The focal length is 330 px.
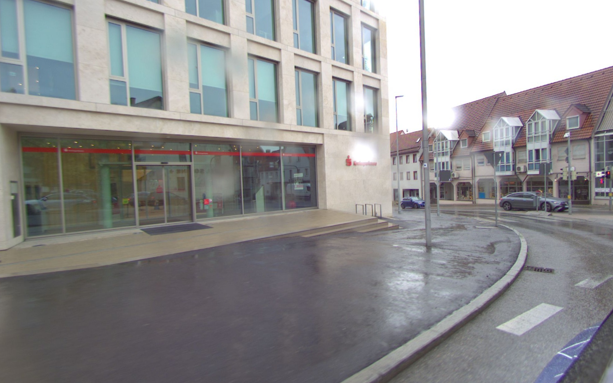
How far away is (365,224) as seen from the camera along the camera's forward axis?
485 inches

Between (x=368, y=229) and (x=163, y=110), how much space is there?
8.61 metres

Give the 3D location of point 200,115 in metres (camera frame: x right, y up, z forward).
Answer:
(-4.22, 2.91, 13.05)

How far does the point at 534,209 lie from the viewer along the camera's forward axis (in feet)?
83.8

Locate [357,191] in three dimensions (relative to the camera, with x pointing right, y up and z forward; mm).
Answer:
(3069, -20, 19671)

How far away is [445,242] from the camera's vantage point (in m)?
9.12

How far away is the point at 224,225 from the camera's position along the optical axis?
12.7m

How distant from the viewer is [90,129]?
36.0ft

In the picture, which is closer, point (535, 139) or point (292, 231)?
point (292, 231)

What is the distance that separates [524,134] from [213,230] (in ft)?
127

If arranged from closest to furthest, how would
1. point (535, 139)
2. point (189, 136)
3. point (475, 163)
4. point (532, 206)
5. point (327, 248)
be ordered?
point (189, 136)
point (327, 248)
point (532, 206)
point (535, 139)
point (475, 163)

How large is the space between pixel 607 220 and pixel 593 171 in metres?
20.2

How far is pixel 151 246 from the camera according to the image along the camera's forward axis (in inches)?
346

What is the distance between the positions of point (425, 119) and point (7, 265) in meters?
10.5

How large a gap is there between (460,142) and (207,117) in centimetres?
4213

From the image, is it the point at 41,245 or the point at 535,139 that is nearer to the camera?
the point at 41,245

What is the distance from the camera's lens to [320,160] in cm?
1817

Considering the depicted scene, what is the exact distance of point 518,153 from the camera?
37.6 metres

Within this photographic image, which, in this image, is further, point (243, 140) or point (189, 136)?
point (243, 140)

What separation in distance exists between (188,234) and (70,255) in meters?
3.42

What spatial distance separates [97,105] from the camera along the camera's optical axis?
35.0 ft

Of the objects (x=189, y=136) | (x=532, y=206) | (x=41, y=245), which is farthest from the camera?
(x=532, y=206)

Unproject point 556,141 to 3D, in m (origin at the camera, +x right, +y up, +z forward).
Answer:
(25.64, 4.93, 33.80)
